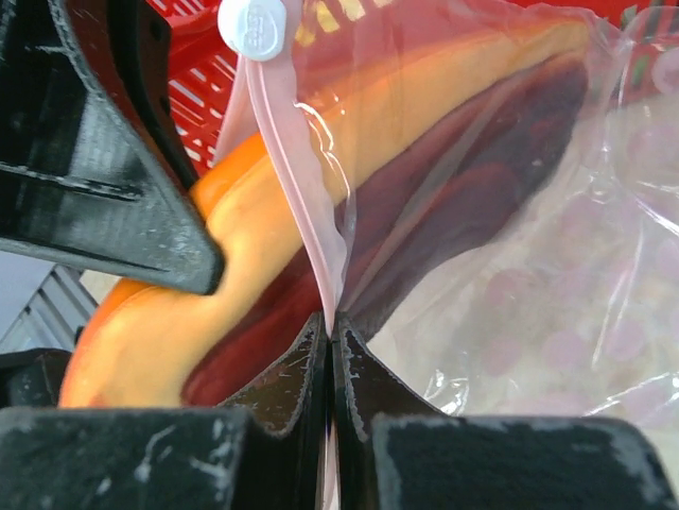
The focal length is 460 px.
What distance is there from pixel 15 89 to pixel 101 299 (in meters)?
0.49

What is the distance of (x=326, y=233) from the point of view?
0.14 meters

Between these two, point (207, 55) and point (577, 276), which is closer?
point (207, 55)

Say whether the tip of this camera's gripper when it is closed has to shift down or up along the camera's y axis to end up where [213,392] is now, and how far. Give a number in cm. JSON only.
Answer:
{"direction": "down", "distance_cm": 2.0}

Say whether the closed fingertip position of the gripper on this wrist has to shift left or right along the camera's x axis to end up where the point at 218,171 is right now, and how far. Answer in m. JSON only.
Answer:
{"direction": "left", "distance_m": 0.033}

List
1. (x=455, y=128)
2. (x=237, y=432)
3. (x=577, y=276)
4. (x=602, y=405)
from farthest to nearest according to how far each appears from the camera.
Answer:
1. (x=577, y=276)
2. (x=602, y=405)
3. (x=455, y=128)
4. (x=237, y=432)

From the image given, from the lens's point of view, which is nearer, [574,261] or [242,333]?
[242,333]

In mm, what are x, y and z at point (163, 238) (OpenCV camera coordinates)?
(-48, -5, 127)

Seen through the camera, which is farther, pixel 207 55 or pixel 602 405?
pixel 602 405

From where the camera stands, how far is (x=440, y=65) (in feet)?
0.50

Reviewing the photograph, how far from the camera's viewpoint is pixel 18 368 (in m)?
0.35

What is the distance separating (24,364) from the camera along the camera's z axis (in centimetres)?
35.8

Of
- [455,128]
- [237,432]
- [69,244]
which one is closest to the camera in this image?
[237,432]

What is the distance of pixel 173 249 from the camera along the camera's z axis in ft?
0.41

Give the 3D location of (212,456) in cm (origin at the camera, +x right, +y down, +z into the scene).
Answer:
(-0.9, 1.4, 3.1)

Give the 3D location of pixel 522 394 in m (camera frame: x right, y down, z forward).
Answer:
(0.121, 0.092, 0.301)

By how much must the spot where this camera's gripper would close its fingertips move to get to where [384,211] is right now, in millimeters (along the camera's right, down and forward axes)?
(18, -36, 6)

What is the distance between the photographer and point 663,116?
1.000 ft

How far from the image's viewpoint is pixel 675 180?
0.973 feet

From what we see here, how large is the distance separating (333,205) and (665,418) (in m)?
0.26

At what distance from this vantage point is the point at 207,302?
129mm

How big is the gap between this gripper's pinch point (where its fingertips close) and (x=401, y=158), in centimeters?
5.8

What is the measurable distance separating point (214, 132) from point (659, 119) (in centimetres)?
30.3

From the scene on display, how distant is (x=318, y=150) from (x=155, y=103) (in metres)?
0.07

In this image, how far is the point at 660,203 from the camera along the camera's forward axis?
29.6 cm

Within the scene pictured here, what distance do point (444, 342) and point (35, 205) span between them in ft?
0.85

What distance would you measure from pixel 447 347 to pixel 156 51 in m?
0.25
